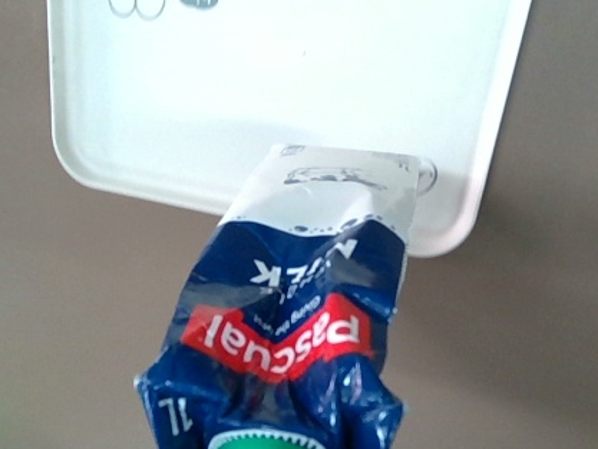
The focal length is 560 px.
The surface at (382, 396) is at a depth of 4 inches.
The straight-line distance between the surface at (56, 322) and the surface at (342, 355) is 17 inches.
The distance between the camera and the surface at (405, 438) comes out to 17 inches.
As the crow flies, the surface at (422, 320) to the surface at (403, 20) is 8 inches.
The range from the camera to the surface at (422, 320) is 15 inches.
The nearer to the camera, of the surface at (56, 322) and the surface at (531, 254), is the surface at (531, 254).
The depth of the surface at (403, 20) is 13 inches.
